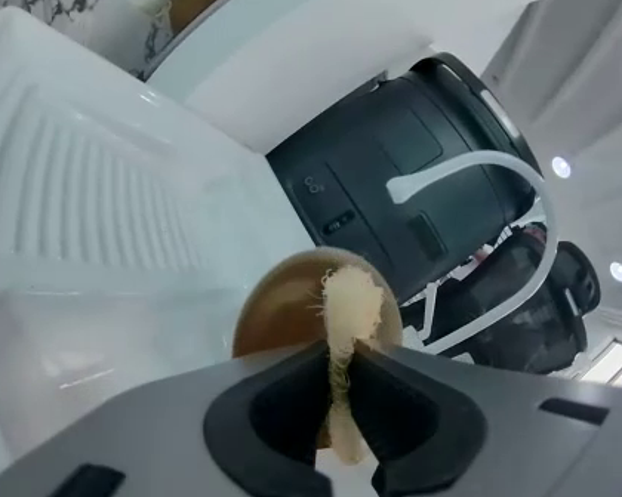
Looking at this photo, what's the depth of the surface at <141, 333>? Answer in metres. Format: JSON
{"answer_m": 0.182}
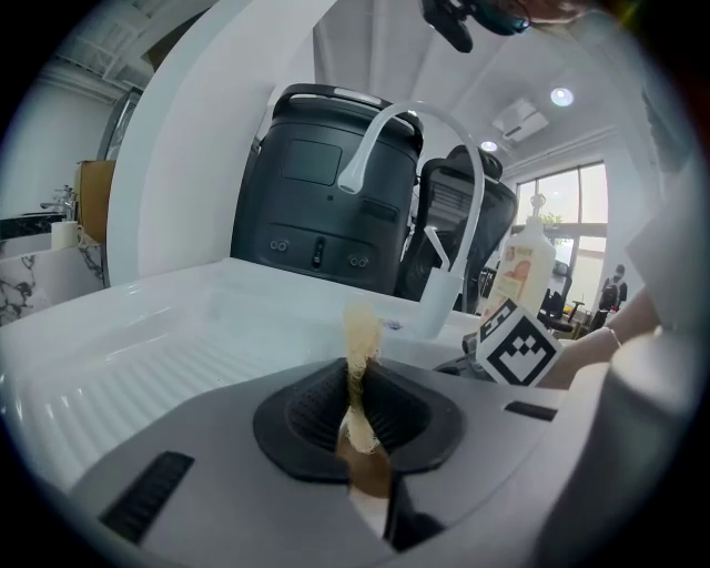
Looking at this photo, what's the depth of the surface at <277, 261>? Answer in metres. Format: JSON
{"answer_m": 0.449}
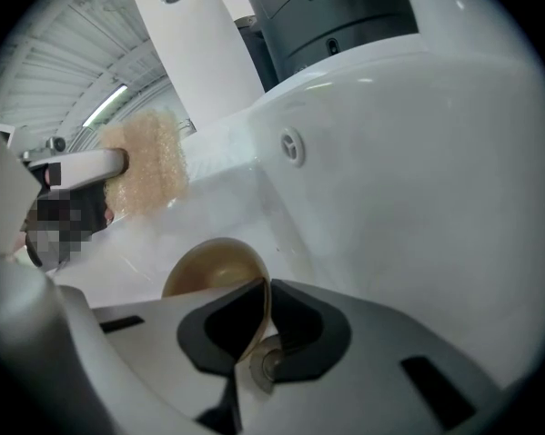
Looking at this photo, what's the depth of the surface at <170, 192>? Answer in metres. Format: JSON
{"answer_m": 0.102}
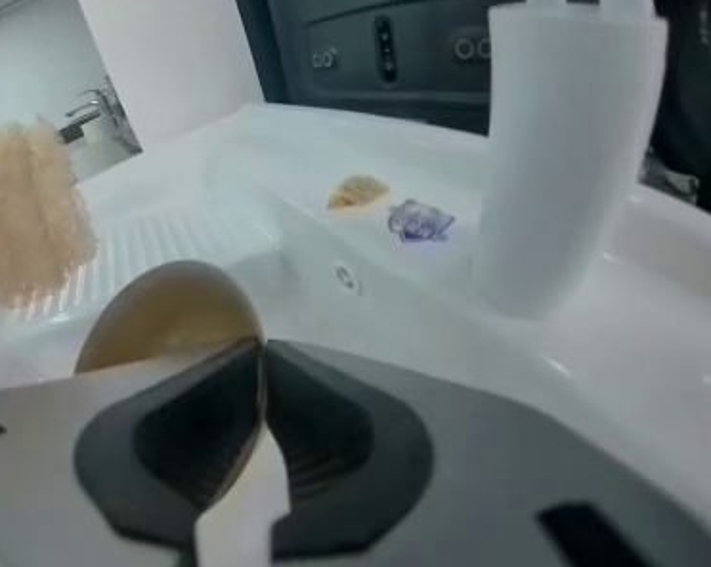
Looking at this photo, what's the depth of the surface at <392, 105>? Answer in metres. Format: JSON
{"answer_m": 0.358}
